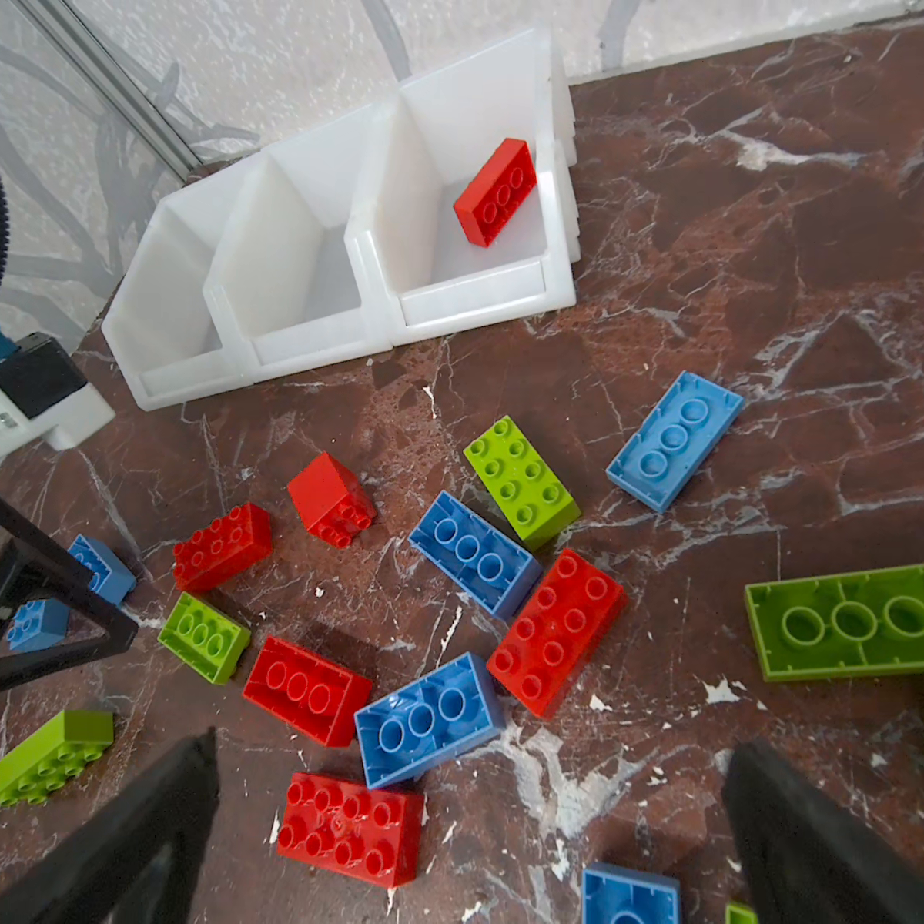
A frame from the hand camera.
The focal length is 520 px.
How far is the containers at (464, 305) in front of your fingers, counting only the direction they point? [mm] 258 mm from the fingertips.
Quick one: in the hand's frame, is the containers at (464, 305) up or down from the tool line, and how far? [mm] The up/down offset of the containers at (464, 305) from the tool axis, in the gripper's frame, is 27 mm up.
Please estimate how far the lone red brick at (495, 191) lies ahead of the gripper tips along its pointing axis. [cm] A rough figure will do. 34 cm more.
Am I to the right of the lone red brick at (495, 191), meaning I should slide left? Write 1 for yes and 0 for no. 0
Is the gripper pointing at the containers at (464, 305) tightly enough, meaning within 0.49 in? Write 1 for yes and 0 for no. 0
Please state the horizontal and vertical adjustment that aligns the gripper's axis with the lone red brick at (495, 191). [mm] Go 27 mm to the right and 84 mm up.
